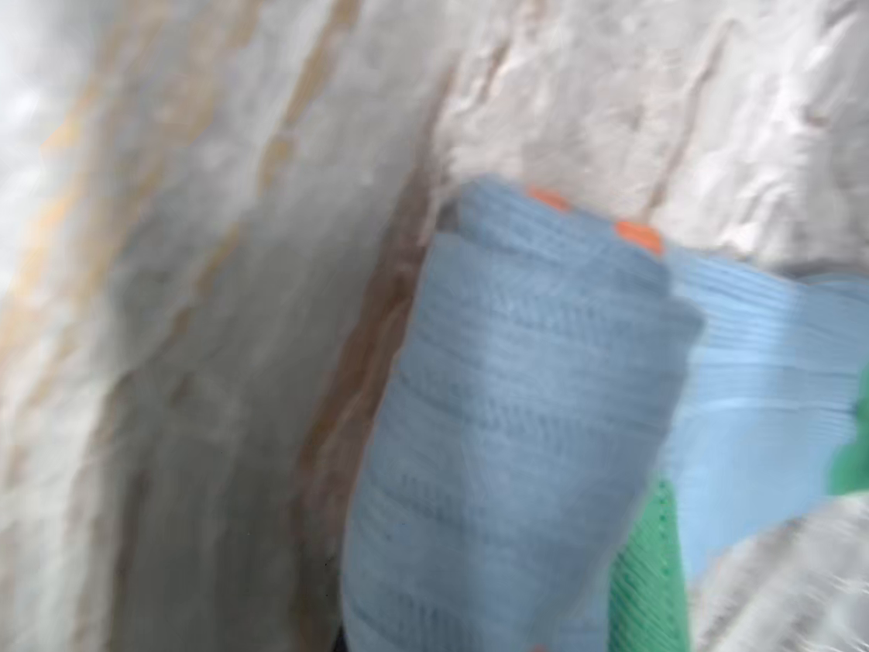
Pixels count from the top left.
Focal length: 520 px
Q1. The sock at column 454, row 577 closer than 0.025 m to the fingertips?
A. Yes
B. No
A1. B

